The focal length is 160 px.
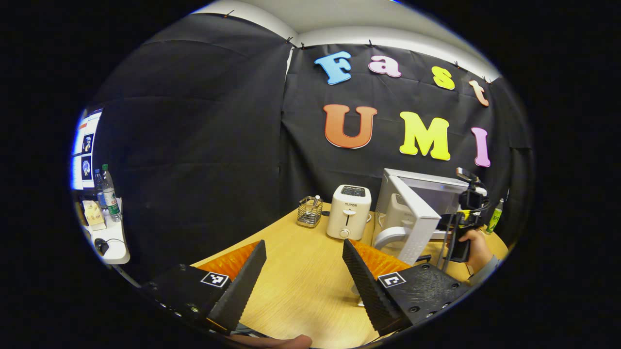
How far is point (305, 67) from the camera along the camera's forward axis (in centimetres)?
81.5

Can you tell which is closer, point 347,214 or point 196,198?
point 347,214

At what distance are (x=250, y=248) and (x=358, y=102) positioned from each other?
920 mm

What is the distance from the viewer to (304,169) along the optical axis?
909 mm

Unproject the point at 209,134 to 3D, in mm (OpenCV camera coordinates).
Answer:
(-438, -212, 560)

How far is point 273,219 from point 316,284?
724mm

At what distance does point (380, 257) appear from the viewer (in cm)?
10.2

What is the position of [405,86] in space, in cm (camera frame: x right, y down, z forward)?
(59.1, -63.0, 65.3)

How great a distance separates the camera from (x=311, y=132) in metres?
0.86

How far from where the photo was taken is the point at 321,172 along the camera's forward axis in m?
0.87

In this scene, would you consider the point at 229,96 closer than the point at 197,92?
No

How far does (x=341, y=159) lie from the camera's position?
83.0 cm

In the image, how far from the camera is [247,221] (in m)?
0.79

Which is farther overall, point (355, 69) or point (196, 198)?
point (355, 69)

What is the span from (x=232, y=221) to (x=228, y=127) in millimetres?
535

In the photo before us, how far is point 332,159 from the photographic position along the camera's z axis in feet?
2.77

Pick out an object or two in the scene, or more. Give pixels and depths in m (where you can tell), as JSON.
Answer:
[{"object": "white toaster", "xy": [348, 218], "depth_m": 0.425}, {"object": "microwave", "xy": [427, 186]}, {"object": "curved handle", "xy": [384, 238]}, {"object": "wire basket", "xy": [311, 218]}, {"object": "wooden table", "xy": [301, 280], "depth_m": 0.269}]

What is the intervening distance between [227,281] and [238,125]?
75.5cm
